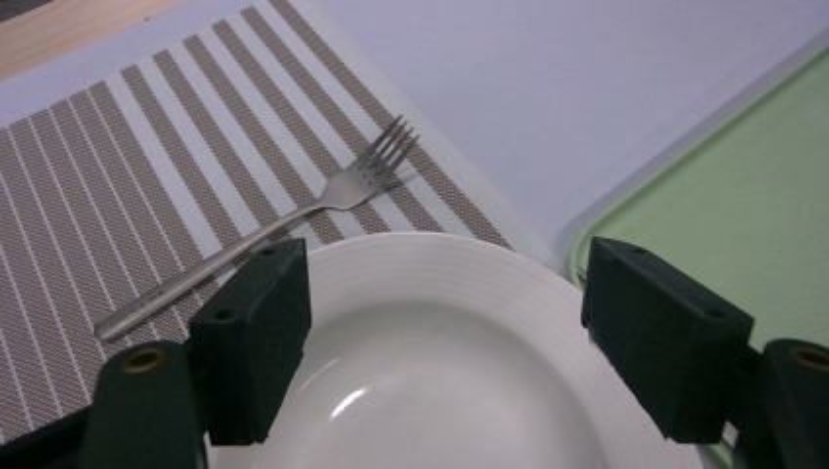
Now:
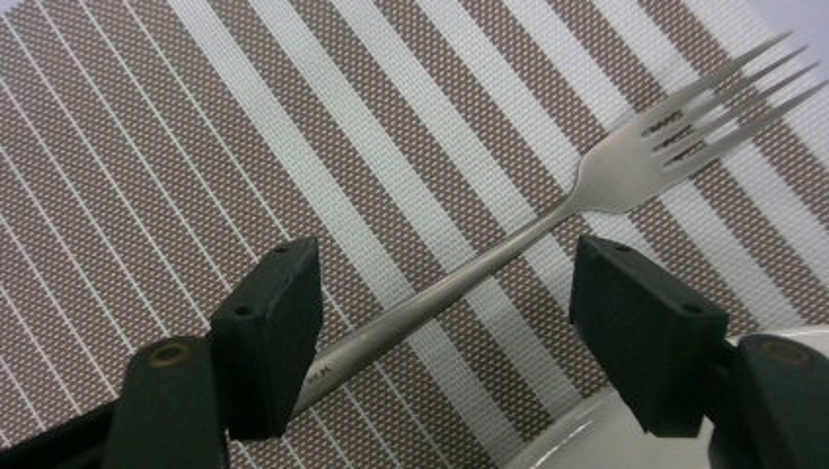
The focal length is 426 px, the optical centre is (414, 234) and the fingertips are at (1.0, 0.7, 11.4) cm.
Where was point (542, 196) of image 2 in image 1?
[301, 198]
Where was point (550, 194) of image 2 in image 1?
[306, 197]
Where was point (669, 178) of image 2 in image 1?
[373, 190]
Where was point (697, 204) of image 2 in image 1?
[391, 206]
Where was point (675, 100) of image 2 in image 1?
[372, 145]
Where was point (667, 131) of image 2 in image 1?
[369, 162]
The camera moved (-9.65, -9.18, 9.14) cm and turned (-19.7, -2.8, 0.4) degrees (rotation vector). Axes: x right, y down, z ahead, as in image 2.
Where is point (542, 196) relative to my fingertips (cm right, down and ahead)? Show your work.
Match in image 1: (301, 198)
Lens distortion: small
With the camera's turn undone = (301, 198) rotated by (19.7, 2.8, -0.4) degrees = (313, 42)
Disparity in x = 313 − 542 = -229 px
Pixels from centre = 313 − 414 = -101 px
Depth = (focal length × move right − pixels from centre × move ahead) / disparity = (426 × (-9.65) − (-101) × 9.14) / (-229) = (-4110.9 − (-923.14)) / (-229) = -3187.76 / (-229) = 13.9 cm
Right of the camera = (x − centre x) × depth / focal length = (542 − 414) × 13.9 / 426 = 4.2 cm
Down from the camera = (y − centre y) × depth / focal length = (196 − 234) × 13.9 / 426 = -1.2 cm
From the fingertips = (right, down, depth) − fingertips = (4.2, -1.2, 13.9) − (1.0, 0.7, 11.4) = (3.2, -1.9, 2.5) cm
Between the fingers? no
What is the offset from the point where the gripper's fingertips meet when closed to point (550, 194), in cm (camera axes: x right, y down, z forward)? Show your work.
Match in image 1: (306, 197)
Lens distortion: small
With the camera's turn undone = (306, 197) rotated by (19.7, 2.8, -0.4) degrees = (318, 41)
Disparity in x = 318 − 550 = -232 px
Pixels from centre = 318 − 414 = -96 px
Depth = (focal length × move right − pixels from centre × move ahead) / disparity = (426 × (-9.65) − (-96) × 9.14) / (-232) = (-4110.9 − (-877.44)) / (-232) = -3233.46 / (-232) = 13.9 cm
Right of the camera = (x − centre x) × depth / focal length = (550 − 414) × 13.9 / 426 = 4.4 cm
Down from the camera = (y − centre y) × depth / focal length = (194 − 234) × 13.9 / 426 = -1.3 cm
From the fingertips = (right, down, depth) − fingertips = (4.4, -1.3, 13.9) − (1.0, 0.7, 11.4) = (3.4, -2.0, 2.5) cm
Between the fingers? no
